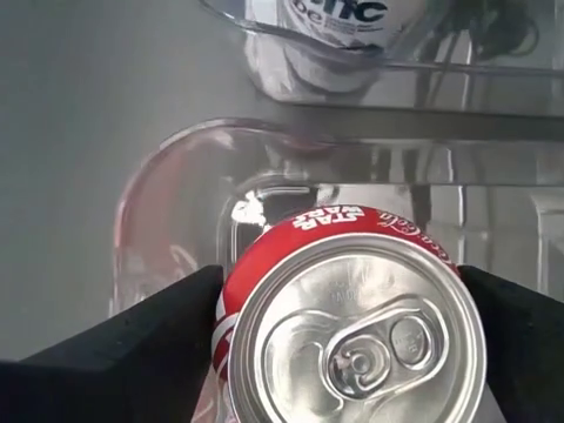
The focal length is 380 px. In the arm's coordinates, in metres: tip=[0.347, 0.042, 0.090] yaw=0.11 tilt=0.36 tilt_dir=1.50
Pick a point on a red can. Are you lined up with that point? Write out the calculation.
Red can: at (351, 335)
Where the gripper would land: (348, 281)
Error right in the picture ≈ -0.005 m
Error up in the picture ≈ -0.006 m
Picture right, in the arm's axes = (cos(yaw), sin(yaw)) = (cos(0.11), sin(0.11)) = (0.994, 0.110)
Picture up, in the arm's axes = (-sin(yaw), cos(yaw)) = (-0.110, 0.994)
Move = error right × picture right + error up × picture up = -0.005 × (0.994, 0.110) + (-0.006) × (-0.110, 0.994) = (-0.004, -0.007) m
Goal = tip + move = (0.347, 0.042) + (-0.004, -0.007) = (0.343, 0.035) m
Length of the move = √((-0.004)² + (-0.007)²) = 0.008 m
Lined up (within 0.02 m)? 0.008 < 0.02, so yes
